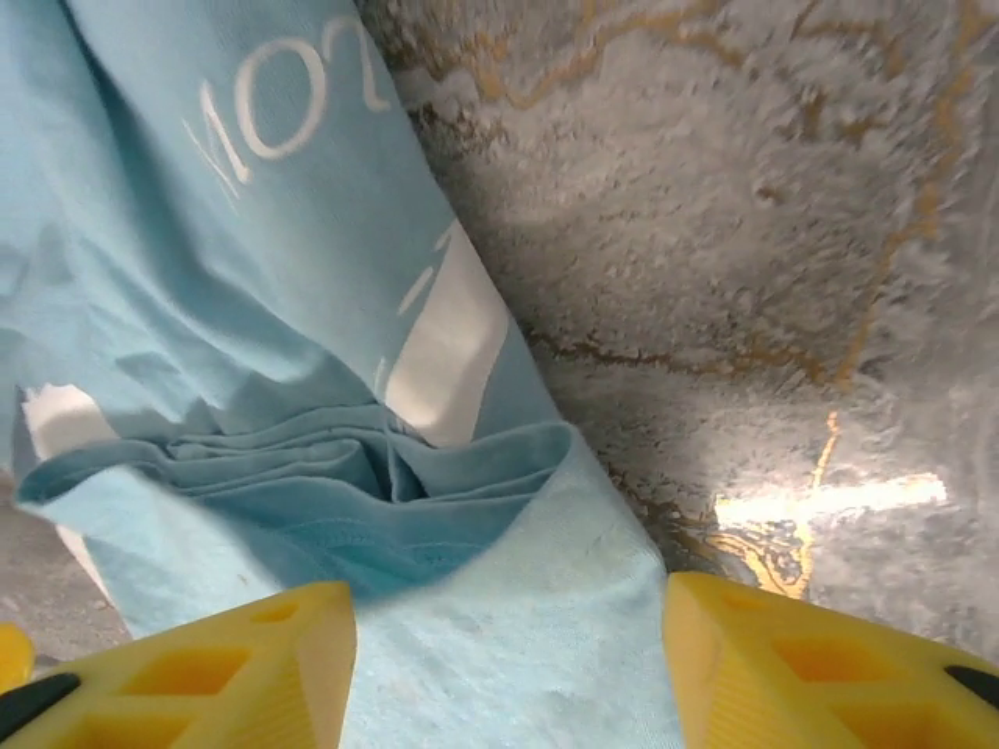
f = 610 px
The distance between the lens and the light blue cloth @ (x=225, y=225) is 11.8 centimeters.
